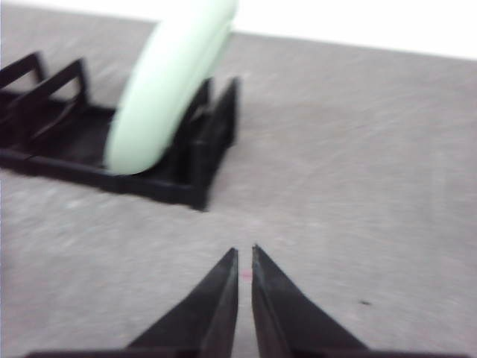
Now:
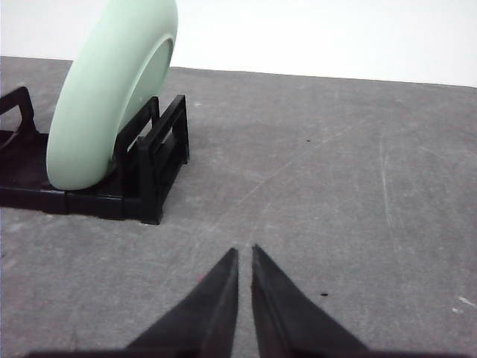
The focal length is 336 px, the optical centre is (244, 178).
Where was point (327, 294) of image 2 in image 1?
[368, 303]
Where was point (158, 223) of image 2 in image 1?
[206, 210]
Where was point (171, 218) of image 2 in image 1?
[218, 206]
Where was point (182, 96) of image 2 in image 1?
[233, 79]
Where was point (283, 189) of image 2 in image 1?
[330, 182]
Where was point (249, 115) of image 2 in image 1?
[298, 91]
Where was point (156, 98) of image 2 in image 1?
[208, 79]
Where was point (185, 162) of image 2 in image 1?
[233, 145]
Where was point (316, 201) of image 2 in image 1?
[364, 198]
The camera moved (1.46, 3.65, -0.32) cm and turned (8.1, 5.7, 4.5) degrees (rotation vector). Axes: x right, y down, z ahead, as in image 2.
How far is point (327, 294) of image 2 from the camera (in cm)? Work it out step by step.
Same point in image 1: (368, 303)
Lens distortion: small
Corrected for the turn = (368, 303) rotated by (-8.1, -5.7, -4.5) degrees = (349, 346)
Parallax in y = 346 − 294 = 52 px
Pixels from centre = 346 − 178 = 168 px
Depth = (focal length × move down − pixels from centre × move ahead) ÷ parallax = (336 × 3.65 − 168 × (-0.32)) ÷ 52 = (1226.4 − (-53.76)) ÷ 52 = 1280.16 ÷ 52 = 24.6 cm
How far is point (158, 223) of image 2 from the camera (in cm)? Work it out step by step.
Same point in image 1: (206, 210)
Lens distortion: small
Corrected for the turn = (206, 210) rotated by (-8.1, -5.7, -4.5) degrees = (175, 264)
Parallax in y = 264 − 223 = 41 px
Pixels from centre = 264 − 178 = 86 px
Depth = (focal length × move down − pixels from centre × move ahead) ÷ parallax = (336 × 3.65 − 86 × (-0.32)) ÷ 41 = (1226.4 − (-27.52)) ÷ 41 = 1253.92 ÷ 41 = 30.6 cm
